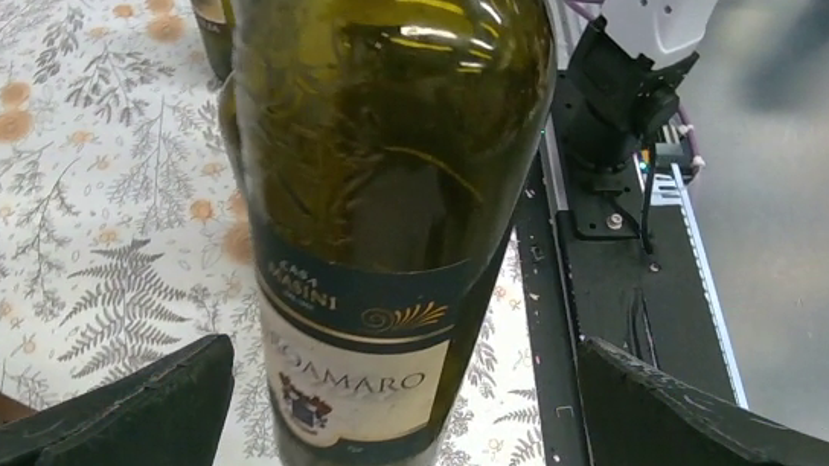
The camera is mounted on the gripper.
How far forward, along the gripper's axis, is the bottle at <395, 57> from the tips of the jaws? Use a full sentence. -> Projected onto the approach axis, the distance from the fingertips to the bottle at <395, 57> comes to 17 millimeters.
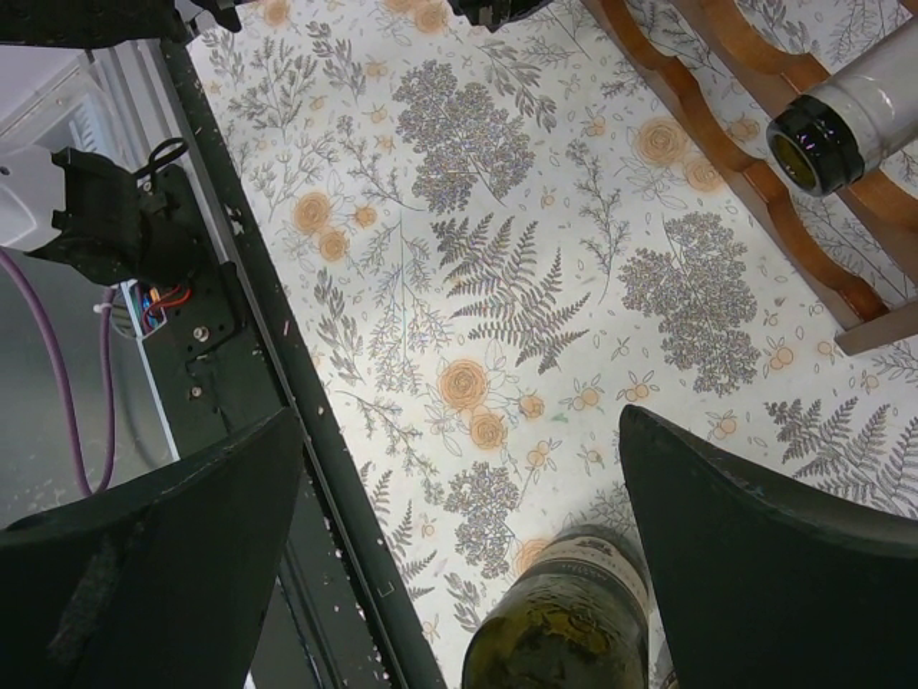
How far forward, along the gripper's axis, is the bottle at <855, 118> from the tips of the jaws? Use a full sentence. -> Projected onto the approach axis, the distance from the fingertips to the bottle at <855, 118> comes to 56 millimeters.
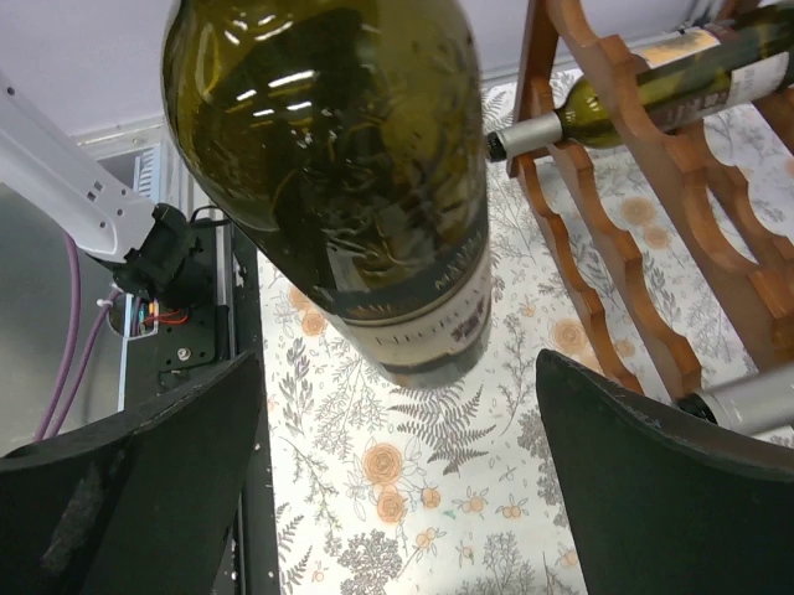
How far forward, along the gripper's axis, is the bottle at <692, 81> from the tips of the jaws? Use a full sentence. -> Projected onto the approach axis, the distance from the fingertips to the bottle at <692, 81> comes to 326 millimeters.
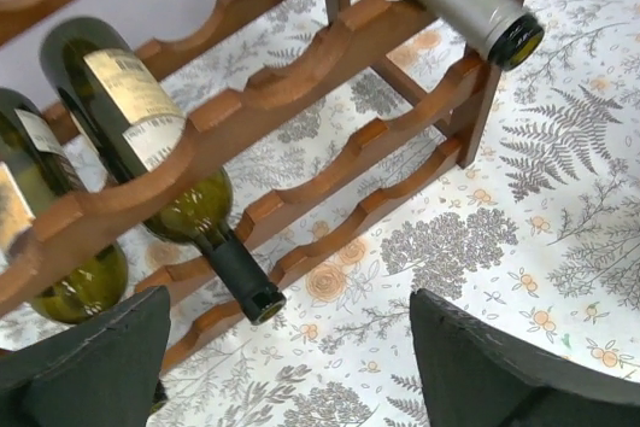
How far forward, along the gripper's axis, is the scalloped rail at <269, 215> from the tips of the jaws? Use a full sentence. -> Projected onto the approach axis, the distance from the fingertips to the scalloped rail at <269, 215> comes to 149 millimeters.
